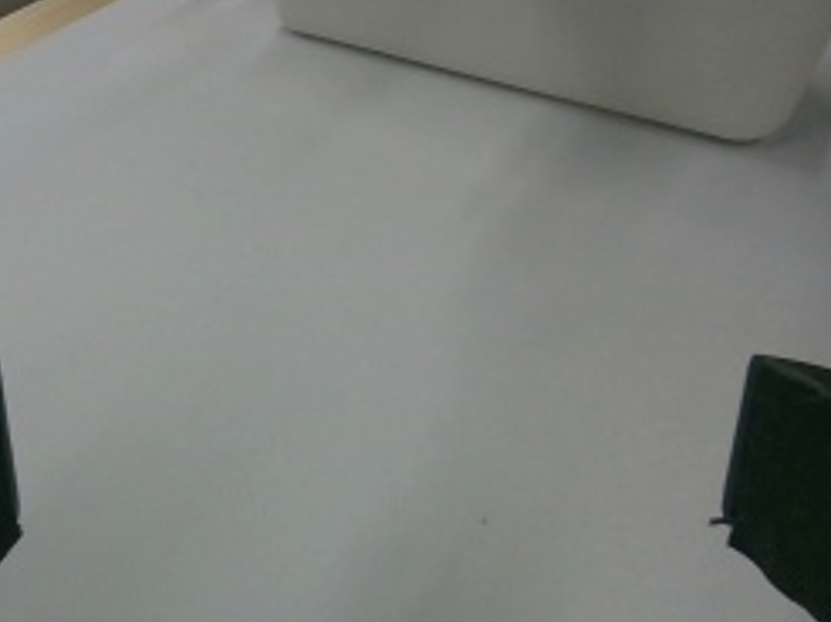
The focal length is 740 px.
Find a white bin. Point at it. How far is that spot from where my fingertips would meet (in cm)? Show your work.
Where the fingertips would meet: at (373, 377), depth ≈ 11.4 cm
White bin: at (660, 21), depth ≈ 29.8 cm
Forward = object depth − fingertip depth = 29.8 − 11.4 = 18.4 cm
Right of the fingertips ≈ 13.3 cm
Down from the fingertips ≈ -13.3 cm
Distance = √(forward² + right² + down²) = √(18.4² + 13.3² + (-13.3)²) = 26.3 cm
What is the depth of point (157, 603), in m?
0.192
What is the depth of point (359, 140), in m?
0.343
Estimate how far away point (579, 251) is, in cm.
28.1
